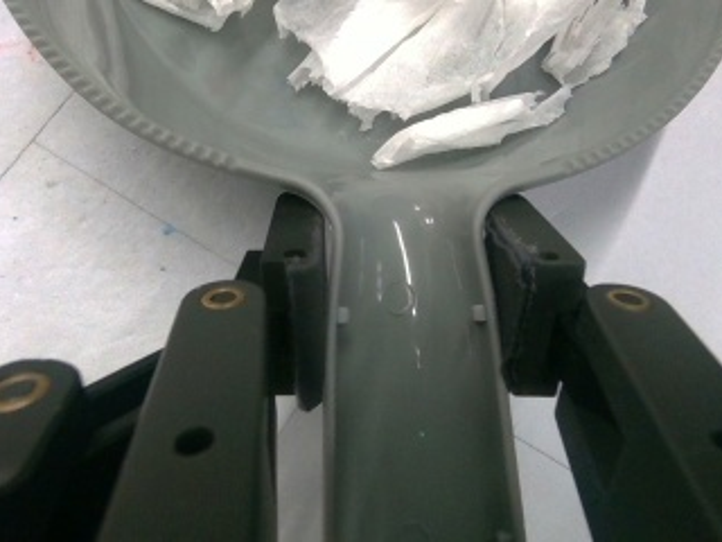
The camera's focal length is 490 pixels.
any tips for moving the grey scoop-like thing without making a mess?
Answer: Keep it level and move it slowly so the loose white pieces don't slide or blow out.
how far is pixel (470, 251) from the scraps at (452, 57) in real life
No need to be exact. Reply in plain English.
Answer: Approximately 0.06 metres.
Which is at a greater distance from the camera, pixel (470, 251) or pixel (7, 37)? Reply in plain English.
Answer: Pixel (7, 37) is farther.
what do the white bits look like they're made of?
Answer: They look like torn tissue or thin paper.
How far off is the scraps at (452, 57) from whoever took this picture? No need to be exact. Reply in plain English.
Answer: Depth: 0.12 metres.
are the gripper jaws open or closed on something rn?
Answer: closed on the grey handle
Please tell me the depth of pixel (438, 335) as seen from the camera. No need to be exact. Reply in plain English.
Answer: Roughly 0.09 metres from the viewpoint.
